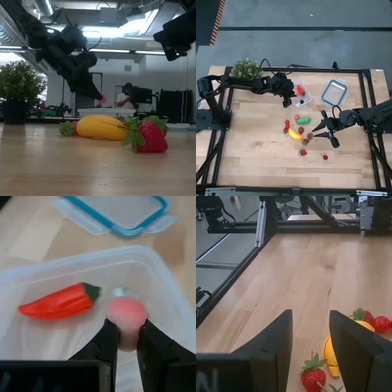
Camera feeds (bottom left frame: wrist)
- Before I pick it up, is the red pepper at pixel (57,302) wider than 7 centimetres?
- no
- how long is the thing, the red pepper at pixel (57,302)
[centimeters]
- about 7.8 centimetres
- What distance is the red pepper at pixel (57,302) from the camera at? [centimeters]
- about 17.5 centimetres
